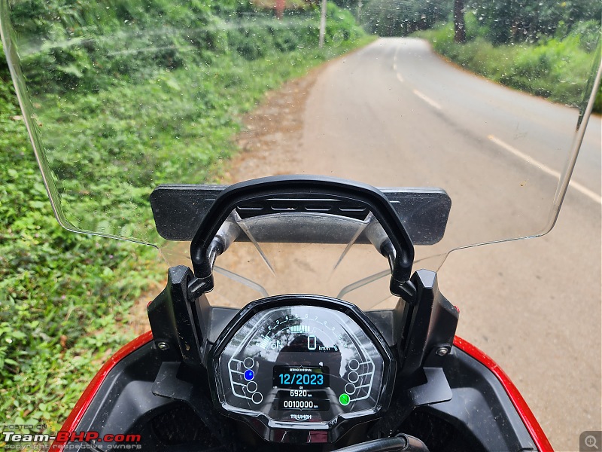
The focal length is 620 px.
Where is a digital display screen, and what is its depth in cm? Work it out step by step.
Location: (301, 377)
Opposite edges: (273, 377), (329, 377)
Size in the image = 329 - 273 = 56 px
True size ≈ 5.6 cm
Depth = focal length × true size / size in the image = 620 × 5.6 / 56 = 62.0 cm
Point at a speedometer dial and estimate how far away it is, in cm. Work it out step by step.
Location: (301, 367)
Opposite edges: (215, 365), (384, 368)
Size in the image = √((384 - 215)² + (368 - 365)²) = 169 px
True size ≈ 16.8 cm
Depth = focal length × true size / size in the image = 620 × 16.8 / 169 = 61.6 cm
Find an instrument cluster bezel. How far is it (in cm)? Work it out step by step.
Location: (291, 427)
Opposite edges: (208, 370), (393, 376)
Size in the image = √((393 - 208)² + (376 - 370)²) = 185 px
True size ≈ 18.3 cm
Depth = focal length × true size / size in the image = 620 × 18.3 / 185 = 61.3 cm
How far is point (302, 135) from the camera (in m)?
0.68
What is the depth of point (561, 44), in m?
0.61
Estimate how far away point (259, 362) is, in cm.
62.2
